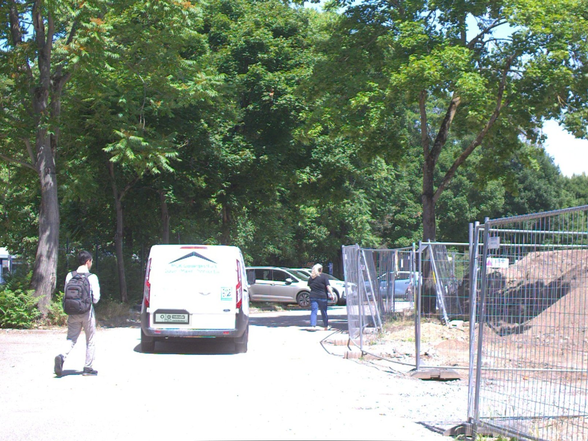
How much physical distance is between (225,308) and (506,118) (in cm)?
992

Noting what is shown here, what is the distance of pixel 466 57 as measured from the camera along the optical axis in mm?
27282

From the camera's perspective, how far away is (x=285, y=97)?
39652 mm

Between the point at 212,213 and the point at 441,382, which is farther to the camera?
the point at 212,213

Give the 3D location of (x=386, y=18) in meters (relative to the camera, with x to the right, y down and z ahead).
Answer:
(2.33, -5.09, 31.83)

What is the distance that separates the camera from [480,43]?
3292 centimetres

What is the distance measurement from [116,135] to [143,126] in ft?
12.8

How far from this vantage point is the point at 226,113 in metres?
35.4

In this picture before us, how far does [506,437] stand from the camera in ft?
37.2

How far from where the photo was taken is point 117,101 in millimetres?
30230

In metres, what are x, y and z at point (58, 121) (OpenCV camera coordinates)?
(-5.38, -2.26, 28.83)

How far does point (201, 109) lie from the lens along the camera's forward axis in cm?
3367

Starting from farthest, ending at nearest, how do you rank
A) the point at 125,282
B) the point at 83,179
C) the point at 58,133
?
the point at 125,282 → the point at 83,179 → the point at 58,133

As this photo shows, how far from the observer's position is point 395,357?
22.4m

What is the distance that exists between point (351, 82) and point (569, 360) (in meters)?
10.8

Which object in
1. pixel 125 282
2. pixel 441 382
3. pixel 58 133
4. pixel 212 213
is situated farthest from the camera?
pixel 212 213

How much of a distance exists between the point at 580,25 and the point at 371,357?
9.39 meters

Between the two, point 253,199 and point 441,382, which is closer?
point 441,382

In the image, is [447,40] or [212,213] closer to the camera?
[447,40]

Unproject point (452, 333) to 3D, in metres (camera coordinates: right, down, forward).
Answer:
(3.46, 2.44, 27.47)

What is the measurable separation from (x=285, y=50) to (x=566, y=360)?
67.7 feet

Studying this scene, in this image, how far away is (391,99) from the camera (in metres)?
29.5

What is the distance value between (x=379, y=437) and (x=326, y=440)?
0.60 meters
